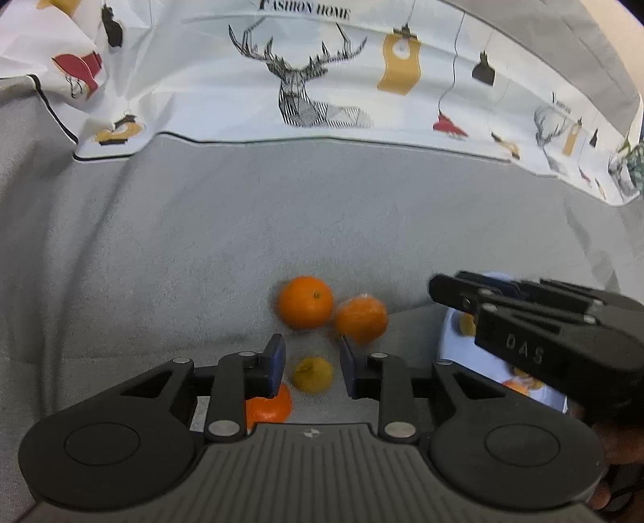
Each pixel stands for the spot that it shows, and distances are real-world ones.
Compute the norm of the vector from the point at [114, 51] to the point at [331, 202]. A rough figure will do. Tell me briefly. Best guess: 33 centimetres.
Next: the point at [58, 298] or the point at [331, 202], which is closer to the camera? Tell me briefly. That's the point at [58, 298].
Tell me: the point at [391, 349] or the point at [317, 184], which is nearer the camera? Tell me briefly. The point at [391, 349] is nearer the lens.
